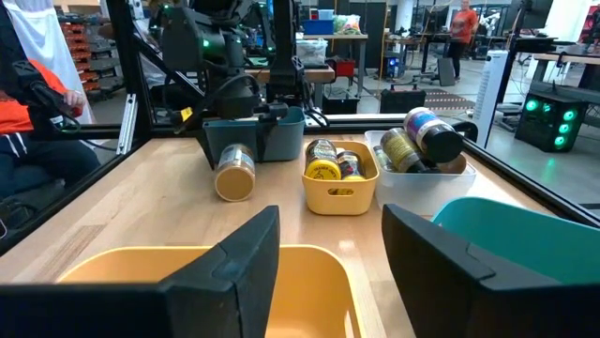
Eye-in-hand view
<question>From the fingertips, how far forward (along the gripper axis) is the large yellow tray @ (313, 306)?
A: 77 millimetres
B: 107 millimetres</question>
<answer>B</answer>
